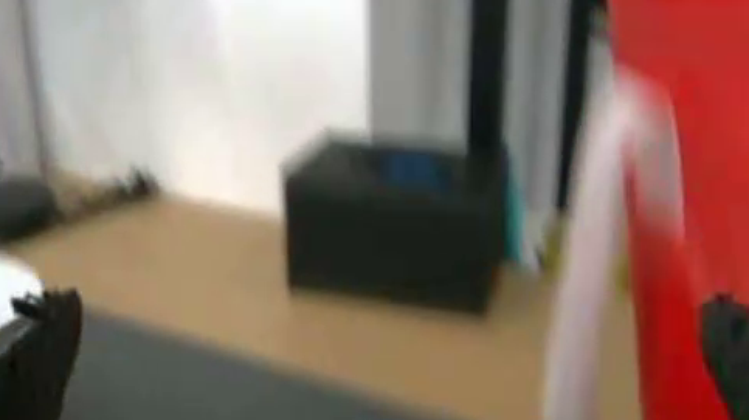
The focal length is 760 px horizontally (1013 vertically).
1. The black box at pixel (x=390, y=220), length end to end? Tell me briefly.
I make the black box at pixel (x=390, y=220) about 210 mm.
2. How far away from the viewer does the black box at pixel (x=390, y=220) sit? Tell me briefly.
Around 708 mm.
